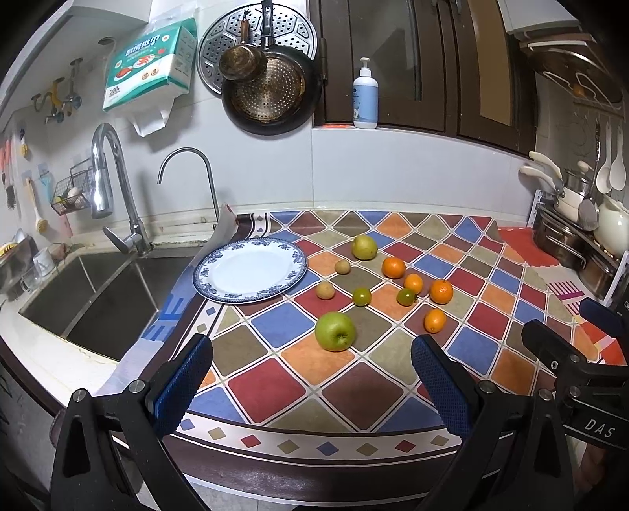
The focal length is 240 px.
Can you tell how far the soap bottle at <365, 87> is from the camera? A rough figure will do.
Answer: The camera is separated from the soap bottle at <365, 87> by 17 inches.
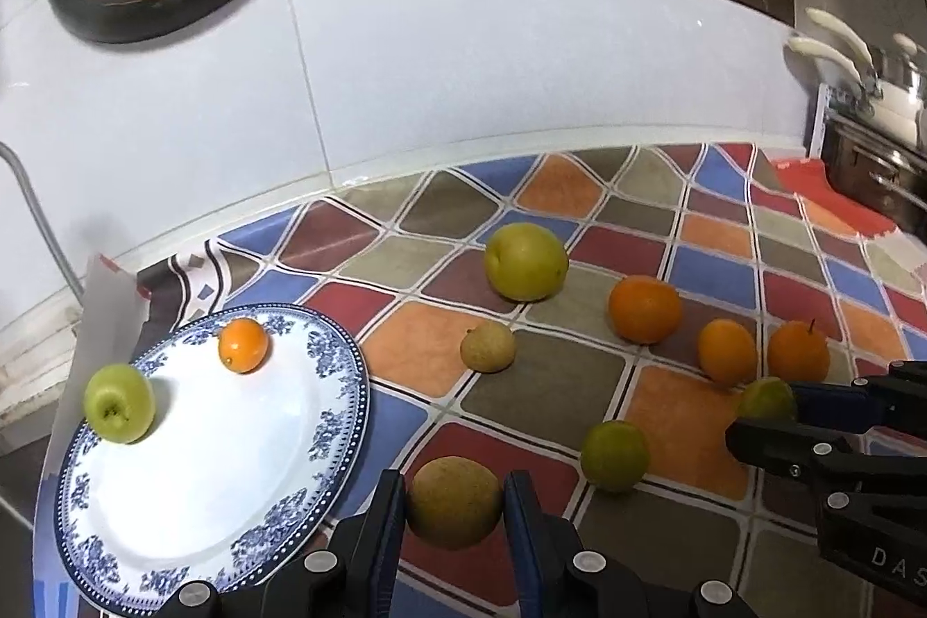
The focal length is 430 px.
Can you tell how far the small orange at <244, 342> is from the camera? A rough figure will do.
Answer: The camera is separated from the small orange at <244, 342> by 9 inches.
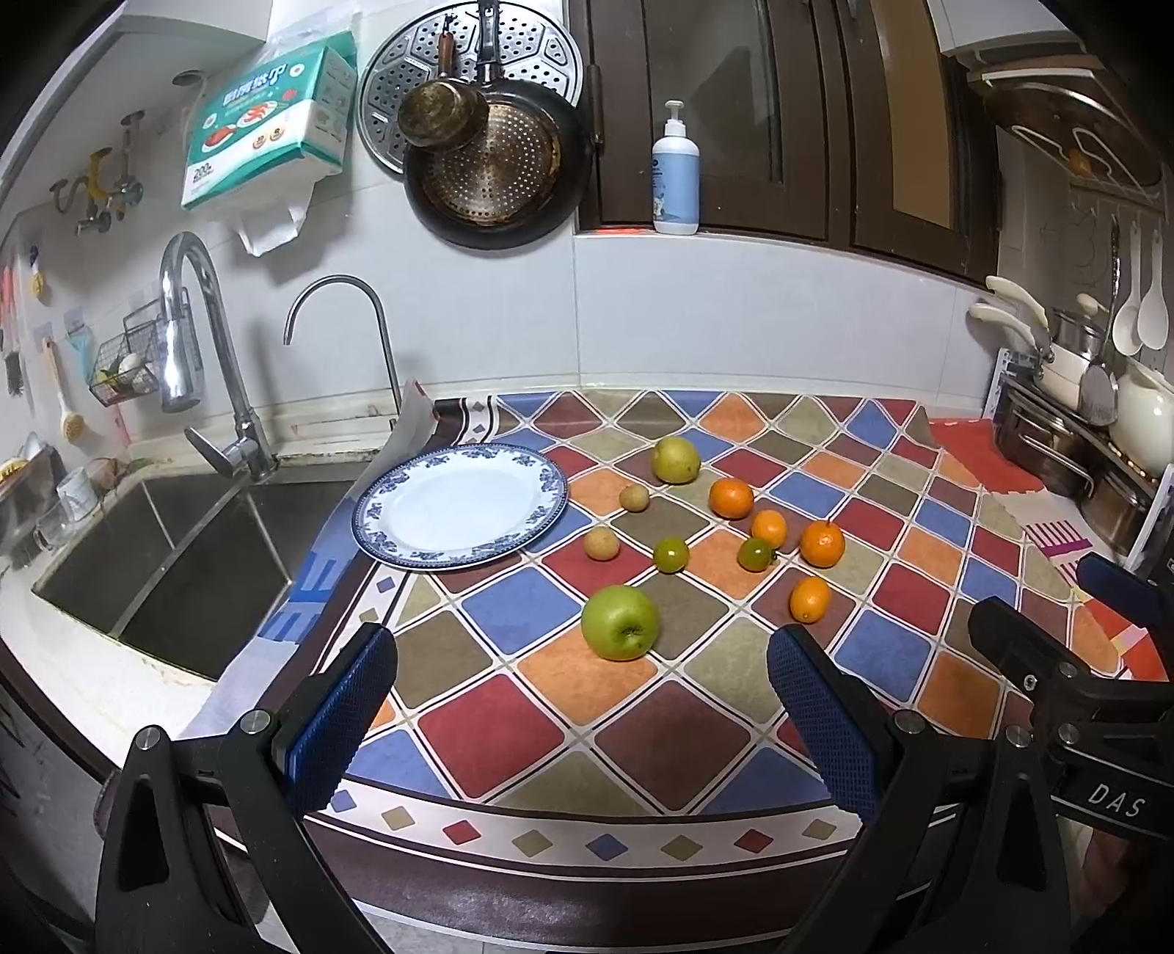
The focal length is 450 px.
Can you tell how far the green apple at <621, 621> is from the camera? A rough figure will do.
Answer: The camera is separated from the green apple at <621, 621> by 10 inches.
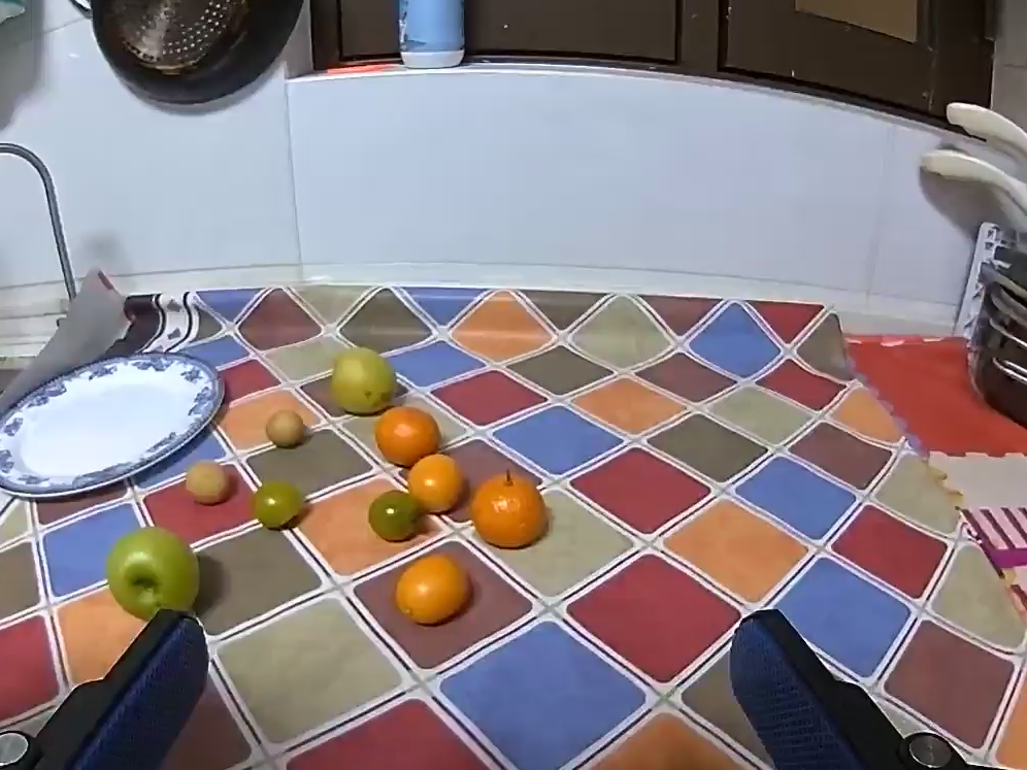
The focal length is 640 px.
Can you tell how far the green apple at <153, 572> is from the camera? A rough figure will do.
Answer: The camera is separated from the green apple at <153, 572> by 11 inches.
